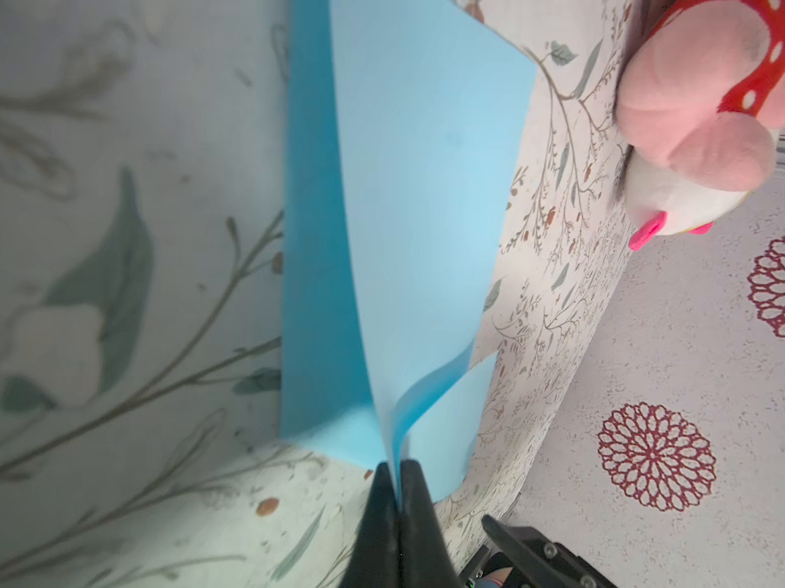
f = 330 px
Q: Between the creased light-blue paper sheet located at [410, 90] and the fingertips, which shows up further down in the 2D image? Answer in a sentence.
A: The fingertips are further down in the 2D image.
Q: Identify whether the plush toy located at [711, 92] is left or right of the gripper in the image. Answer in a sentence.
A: To reach the plush toy located at [711, 92], the hand has to go right.
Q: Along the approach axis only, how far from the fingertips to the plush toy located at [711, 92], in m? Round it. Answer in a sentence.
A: In the pointing direction, the distance still to close between the jaws and the plush toy located at [711, 92] is 0.11 m.
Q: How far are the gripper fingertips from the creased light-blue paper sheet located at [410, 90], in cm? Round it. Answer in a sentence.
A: The gap between the jaw tips and the creased light-blue paper sheet located at [410, 90] is about 10 cm.
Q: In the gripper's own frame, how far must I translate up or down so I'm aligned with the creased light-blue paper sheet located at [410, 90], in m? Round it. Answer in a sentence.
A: In the gripper's frame, the vertical correction needed to align with the creased light-blue paper sheet located at [410, 90] is 0.09 m up.
